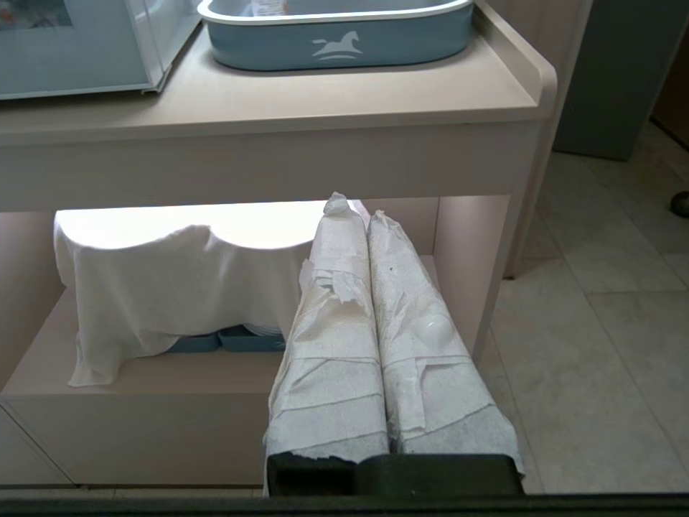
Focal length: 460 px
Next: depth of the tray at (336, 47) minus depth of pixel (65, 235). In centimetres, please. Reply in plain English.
That's about -21.1 centimeters.
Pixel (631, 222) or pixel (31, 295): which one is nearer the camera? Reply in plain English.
Going with pixel (31, 295).
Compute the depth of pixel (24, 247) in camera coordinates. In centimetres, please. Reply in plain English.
Looks like 87.6 centimeters.
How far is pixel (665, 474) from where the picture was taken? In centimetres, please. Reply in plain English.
Roughly 108.9 centimeters from the viewpoint.
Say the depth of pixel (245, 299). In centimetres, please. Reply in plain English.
Close to 76.3 centimeters.
